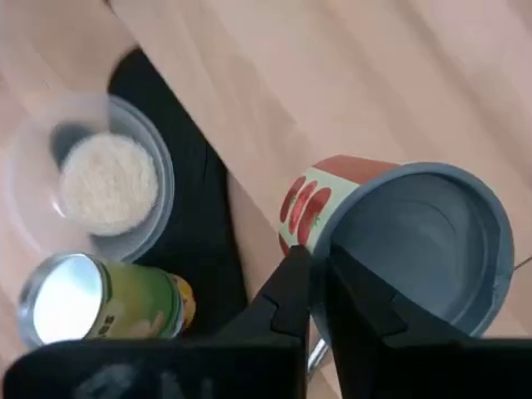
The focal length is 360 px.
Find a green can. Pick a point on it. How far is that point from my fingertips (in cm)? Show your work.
Where the fingertips would meet: pixel (321, 260), depth: about 10.9 cm
Green can: pixel (92, 298), depth: about 23.3 cm
Forward = object depth - fingertip depth = 23.3 - 10.9 = 12.4 cm
Right of the fingertips: about -13.7 cm
Down from the fingertips: about 4.7 cm
Straight-line distance = sqrt(forward^2 + right^2 + down^2) = sqrt(12.4^2 + (-13.7)^2 + 4.7^2) = 19.1 cm
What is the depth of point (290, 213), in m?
0.127
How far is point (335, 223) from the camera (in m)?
0.095
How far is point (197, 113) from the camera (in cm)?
31.6
